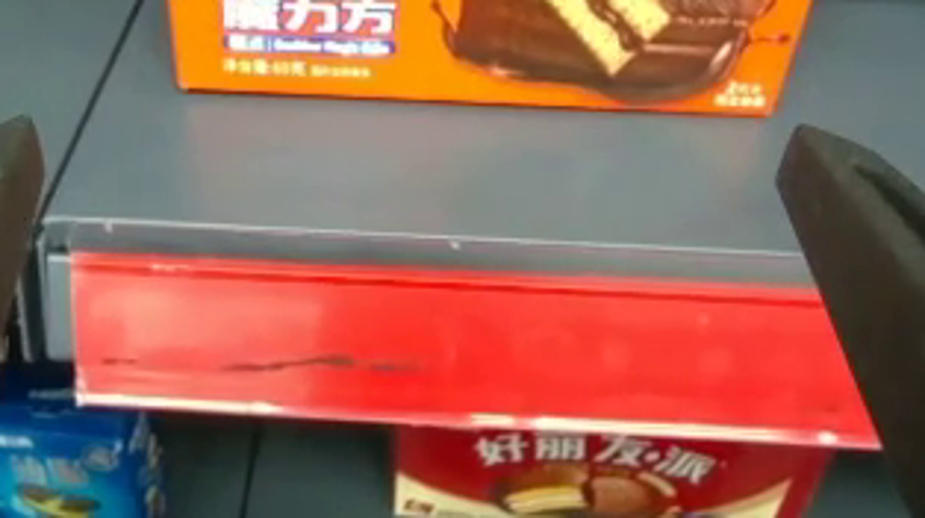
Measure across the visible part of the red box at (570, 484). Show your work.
Actual size ~ 28.1 cm
Edges: (396, 474), (808, 498)
Apparent size = sqrt((808 - 396)**2 + (498 - 474)**2) = 413 px
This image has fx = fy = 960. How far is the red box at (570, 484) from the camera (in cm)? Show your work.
Depth = focal length * actual size / apparent size = 960 * 28.1 / 413 = 65.3 cm
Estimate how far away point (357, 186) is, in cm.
29.5
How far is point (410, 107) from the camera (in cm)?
33.3
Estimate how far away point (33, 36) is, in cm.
36.3
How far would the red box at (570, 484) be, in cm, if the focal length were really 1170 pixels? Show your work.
Depth = focal length * actual size / apparent size = 1170 * 28.1 / 413 = 79.6 cm
